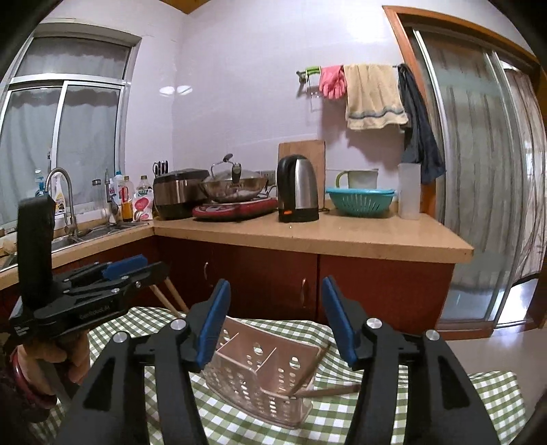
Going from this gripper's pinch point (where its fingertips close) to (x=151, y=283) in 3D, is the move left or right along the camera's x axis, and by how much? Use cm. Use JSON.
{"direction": "left", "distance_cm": 11.7}

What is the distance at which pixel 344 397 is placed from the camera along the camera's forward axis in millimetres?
248

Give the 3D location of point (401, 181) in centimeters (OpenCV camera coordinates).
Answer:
(48.7, -19.0, 69.0)

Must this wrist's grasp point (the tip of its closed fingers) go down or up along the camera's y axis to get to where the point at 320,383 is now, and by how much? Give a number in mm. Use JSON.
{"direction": "down", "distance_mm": 225}

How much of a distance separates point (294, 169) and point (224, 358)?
592 millimetres

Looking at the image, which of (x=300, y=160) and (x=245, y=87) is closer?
(x=300, y=160)

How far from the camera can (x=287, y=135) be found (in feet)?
3.465

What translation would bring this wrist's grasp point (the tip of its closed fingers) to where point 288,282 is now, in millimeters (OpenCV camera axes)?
(35, 110, 457)

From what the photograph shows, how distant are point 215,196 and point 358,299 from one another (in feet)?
2.253

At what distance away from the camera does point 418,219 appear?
663 mm

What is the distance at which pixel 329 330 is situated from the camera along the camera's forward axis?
1.584 ft

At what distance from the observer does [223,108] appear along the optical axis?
1185 mm

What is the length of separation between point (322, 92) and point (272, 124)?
1.213 feet

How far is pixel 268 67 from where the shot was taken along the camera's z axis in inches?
39.06

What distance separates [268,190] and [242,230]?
1.834ft

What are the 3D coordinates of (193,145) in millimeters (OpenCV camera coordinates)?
(-594, -620, 1354)

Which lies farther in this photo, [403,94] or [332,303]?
[403,94]

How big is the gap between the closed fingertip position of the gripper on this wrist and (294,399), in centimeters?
15.9

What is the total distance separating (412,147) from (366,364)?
3.167 ft

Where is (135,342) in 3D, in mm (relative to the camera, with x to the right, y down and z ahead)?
(-60, 48, 65)

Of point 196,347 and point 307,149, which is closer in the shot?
point 196,347

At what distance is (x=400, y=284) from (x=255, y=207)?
59.6 cm

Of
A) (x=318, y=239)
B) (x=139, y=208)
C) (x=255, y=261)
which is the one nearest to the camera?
(x=318, y=239)

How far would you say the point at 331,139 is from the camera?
3.163 feet

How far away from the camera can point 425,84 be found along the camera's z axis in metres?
0.715

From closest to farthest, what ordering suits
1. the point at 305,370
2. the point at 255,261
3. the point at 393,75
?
1. the point at 305,370
2. the point at 255,261
3. the point at 393,75

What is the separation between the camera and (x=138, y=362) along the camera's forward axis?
60mm
